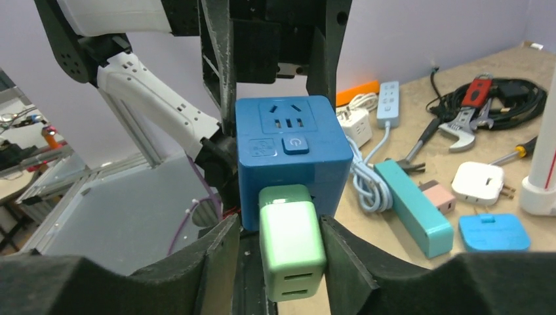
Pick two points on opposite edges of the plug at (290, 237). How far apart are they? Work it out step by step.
True size ≈ 5.1 cm
Edges: (284, 186), (299, 298)
Apparent size = √((299 − 284)² + (298 − 186)²) = 113 px
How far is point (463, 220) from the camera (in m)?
0.367
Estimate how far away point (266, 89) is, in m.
0.744
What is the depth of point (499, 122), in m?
0.498
